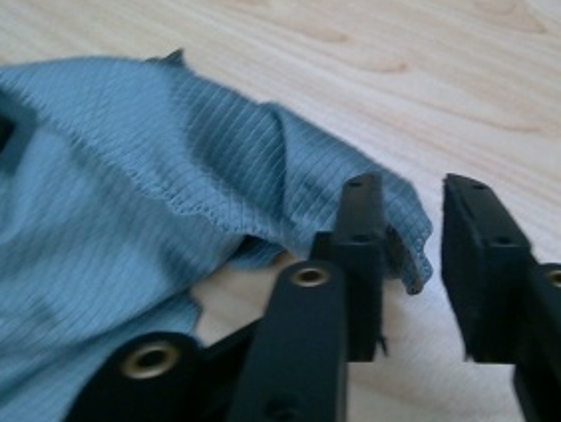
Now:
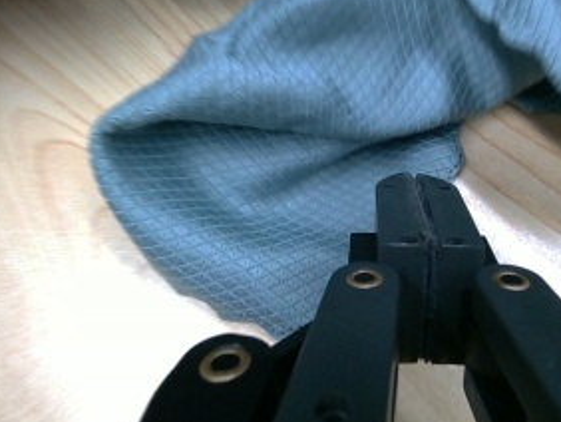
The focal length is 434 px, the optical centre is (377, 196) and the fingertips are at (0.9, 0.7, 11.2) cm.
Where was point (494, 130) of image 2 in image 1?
[238, 282]
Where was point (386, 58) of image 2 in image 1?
[95, 261]
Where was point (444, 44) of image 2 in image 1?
[150, 232]
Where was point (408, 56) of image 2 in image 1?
[118, 252]
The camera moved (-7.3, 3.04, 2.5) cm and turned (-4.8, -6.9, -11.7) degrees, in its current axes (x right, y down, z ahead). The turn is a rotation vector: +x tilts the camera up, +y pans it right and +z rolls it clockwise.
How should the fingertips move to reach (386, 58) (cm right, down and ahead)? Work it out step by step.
Match in image 1: (95, 261)
Lens distortion: small
Corrected for the turn = (95, 261) rotated by (4.8, 6.9, 11.7) degrees = (162, 172)
Shift in x = 162 − 386 = -224 px
Pixels from centre = 162 − 377 = -215 px
Depth = (focal length × move right − pixels from centre × move ahead) / shift = (434 × (-7.3) − (-215) × 2.5) / (-224) = (-3168.2 − (-537.5)) / (-224) = -2630.7 / (-224) = 11.7 cm
Right of the camera = (x − centre x) × depth / focal length = (386 − 377) × 11.7 / 434 = 0.2 cm
Down from the camera = (y − centre y) × depth / focal length = (58 − 196) × 11.7 / 434 = -3.7 cm
From the fingertips = (right, down, depth) − fingertips = (0.2, -3.7, 11.7) − (0.9, 0.7, 11.2) = (-0.7, -4.4, 0.5) cm
If I closed now, would that point be between the fingertips? no
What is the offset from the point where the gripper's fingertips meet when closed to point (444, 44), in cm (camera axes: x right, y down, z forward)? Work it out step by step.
Match in image 1: (150, 232)
Lens distortion: small
Corrected for the turn = (150, 232) rotated by (4.8, 6.9, 11.7) degrees = (214, 156)
Shift in x = 214 − 444 = -230 px
Pixels from centre = 214 − 377 = -163 px
Depth = (focal length × move right − pixels from centre × move ahead) / shift = (434 × (-7.3) − (-163) × 2.5) / (-230) = (-3168.2 − (-407.5)) / (-230) = -2760.7 / (-230) = 12.0 cm
Right of the camera = (x − centre x) × depth / focal length = (444 − 377) × 12.0 / 434 = 1.9 cm
Down from the camera = (y − centre y) × depth / focal length = (44 − 196) × 12.0 / 434 = -4.2 cm
From the fingertips = (right, down, depth) − fingertips = (1.9, -4.2, 12.0) − (0.9, 0.7, 11.2) = (1.0, -4.9, 0.8) cm
If I closed now, would that point be between the fingertips? no
